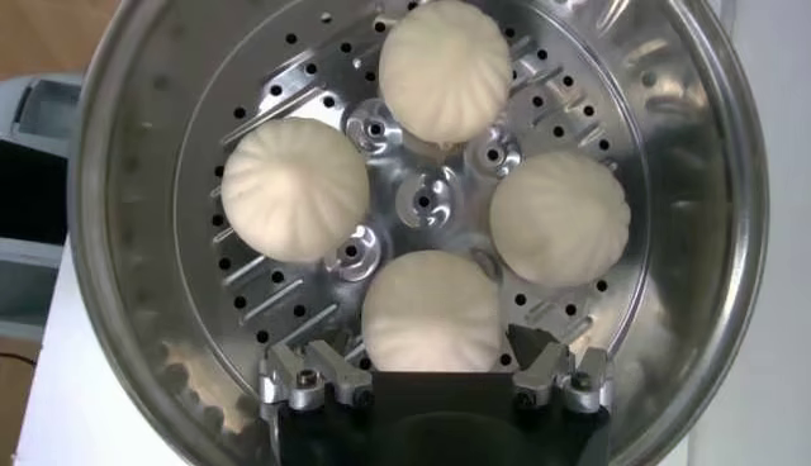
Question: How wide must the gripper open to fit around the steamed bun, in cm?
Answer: My estimate is 7.2 centimeters.

